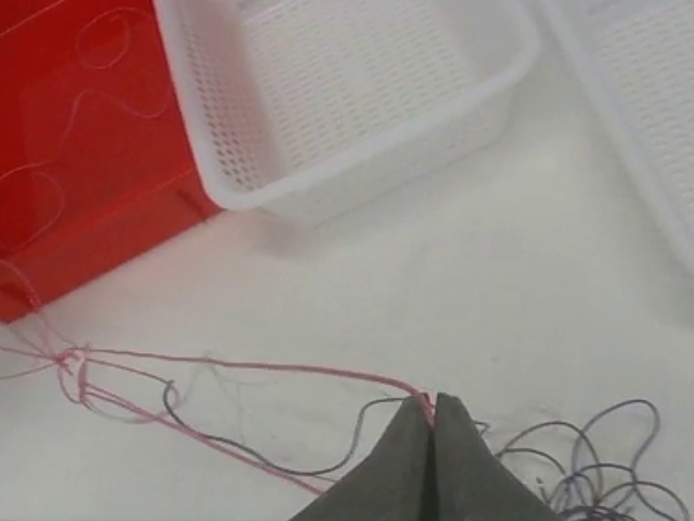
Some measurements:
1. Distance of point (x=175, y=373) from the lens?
Estimated at 24.1 in.
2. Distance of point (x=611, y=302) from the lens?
Estimated at 20.0 in.
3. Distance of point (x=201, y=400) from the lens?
Estimated at 23.2 in.
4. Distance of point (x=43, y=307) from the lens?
Estimated at 27.4 in.
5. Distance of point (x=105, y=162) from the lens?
Estimated at 29.7 in.
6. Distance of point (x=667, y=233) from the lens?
Estimated at 16.0 in.
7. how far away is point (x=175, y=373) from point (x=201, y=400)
I'd say 1.5 in.
